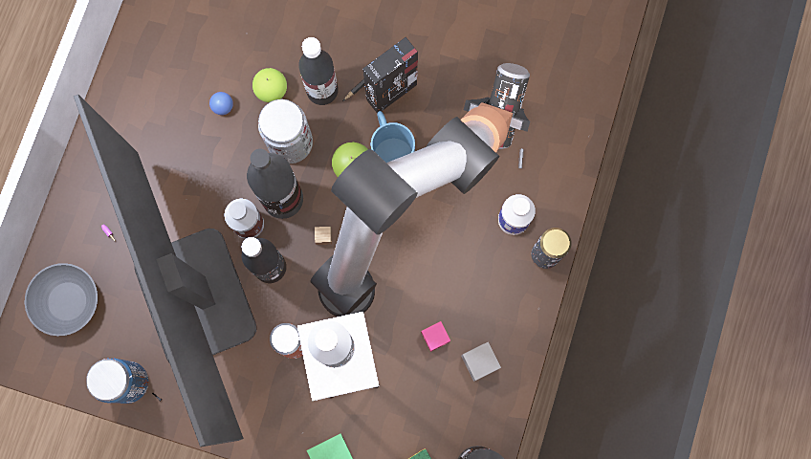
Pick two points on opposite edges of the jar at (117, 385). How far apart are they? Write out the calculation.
True span ≈ 7.3 cm
Edge pixels: (117, 359), (117, 403)
Span in pixels = 403 − 359 = 44 px
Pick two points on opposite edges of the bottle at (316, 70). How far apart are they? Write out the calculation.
True span ≈ 5.6 cm
Edge pixels: (301, 74), (333, 67)
Span in pixels = √((333 − 301)² + (74 − 67)²) = 33 px
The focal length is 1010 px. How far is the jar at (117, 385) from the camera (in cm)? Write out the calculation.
Distance from the camera = focal length × true span ÷ span in pixels = 1010 × 7.3 ÷ 44 = 167.6 cm
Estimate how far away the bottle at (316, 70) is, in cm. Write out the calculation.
Distance from the camera = focal length × true span ÷ span in pixels = 1010 × 5.6 ÷ 33 = 171.4 cm
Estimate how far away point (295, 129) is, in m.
1.739
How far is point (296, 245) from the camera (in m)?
1.848
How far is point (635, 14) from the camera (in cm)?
192.8
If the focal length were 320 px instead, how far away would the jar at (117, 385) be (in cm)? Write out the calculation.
Distance from the camera = focal length × true span ÷ span in pixels = 320 × 7.3 ÷ 44 = 53.1 cm
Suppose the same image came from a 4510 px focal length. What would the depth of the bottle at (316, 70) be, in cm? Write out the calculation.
Distance from the camera = focal length × true span ÷ span in pixels = 4510 × 5.6 ÷ 33 = 765.3 cm
